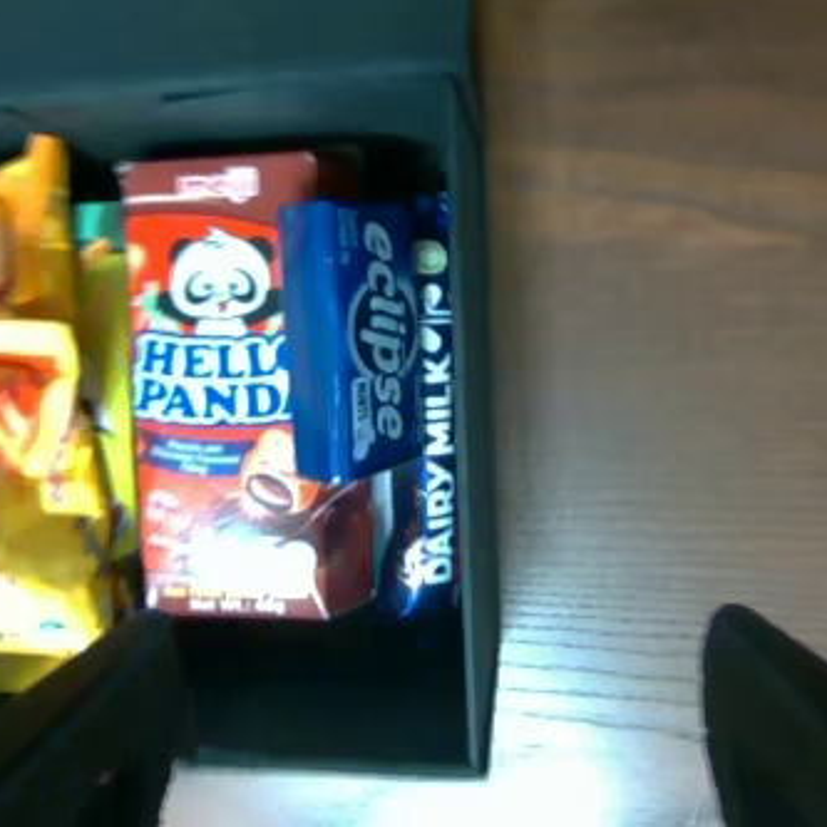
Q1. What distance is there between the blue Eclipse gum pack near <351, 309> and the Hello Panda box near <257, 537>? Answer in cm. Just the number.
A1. 7.8

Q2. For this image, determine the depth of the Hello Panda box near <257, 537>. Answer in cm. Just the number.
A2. 24.4

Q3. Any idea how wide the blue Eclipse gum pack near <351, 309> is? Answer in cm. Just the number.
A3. 3.7

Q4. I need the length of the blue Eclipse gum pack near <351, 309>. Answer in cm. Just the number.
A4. 7.4

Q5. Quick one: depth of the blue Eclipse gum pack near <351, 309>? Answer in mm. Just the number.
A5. 217

